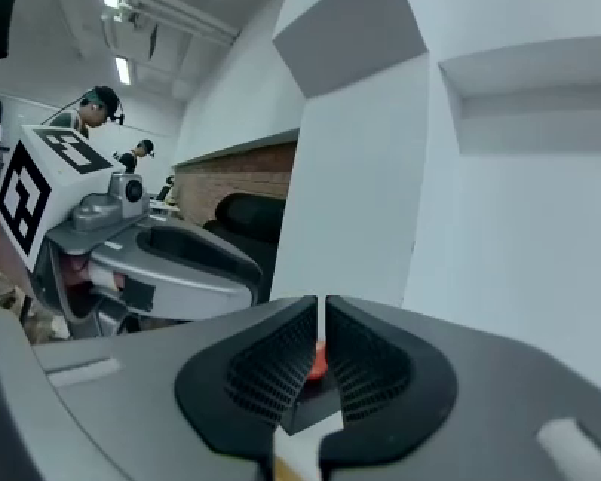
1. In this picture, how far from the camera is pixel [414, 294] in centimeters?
Roughly 37.5 centimetres from the viewpoint.
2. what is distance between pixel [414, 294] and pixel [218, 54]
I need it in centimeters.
~331.5 centimetres
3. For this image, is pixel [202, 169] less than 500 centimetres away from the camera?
Yes.
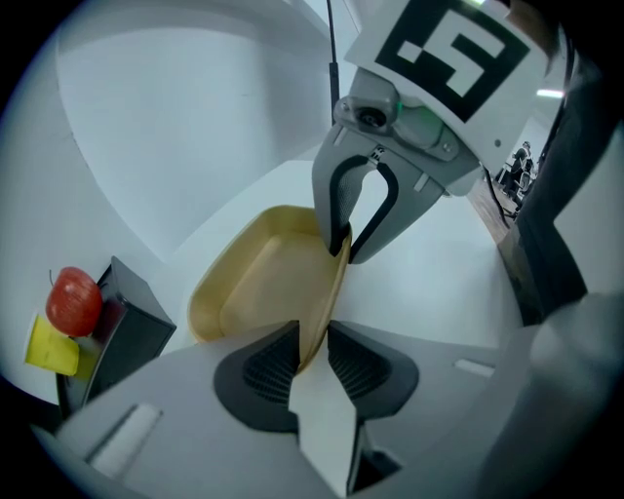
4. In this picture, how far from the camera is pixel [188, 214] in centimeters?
Roughly 40.6 centimetres from the viewpoint.
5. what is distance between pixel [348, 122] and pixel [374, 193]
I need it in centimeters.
~25.7 centimetres
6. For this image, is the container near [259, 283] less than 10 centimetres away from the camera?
No.
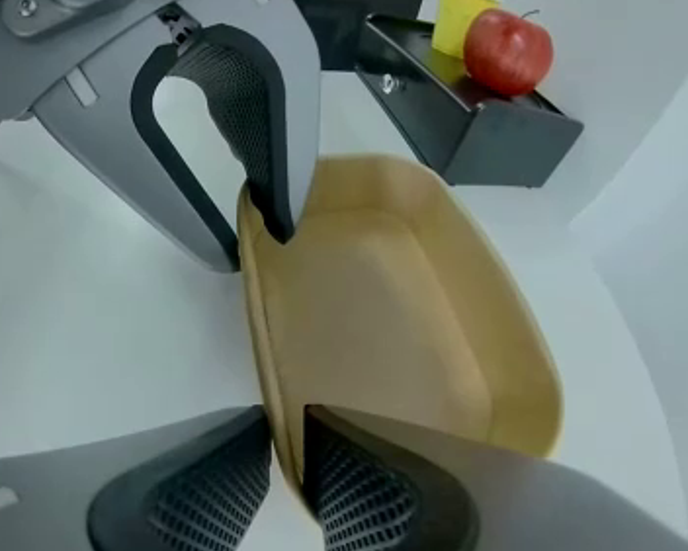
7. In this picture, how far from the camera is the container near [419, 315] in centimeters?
Roughly 17.1 centimetres from the viewpoint.
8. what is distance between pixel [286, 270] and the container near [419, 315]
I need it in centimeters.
~8.1 centimetres
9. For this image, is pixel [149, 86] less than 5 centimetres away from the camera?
No.
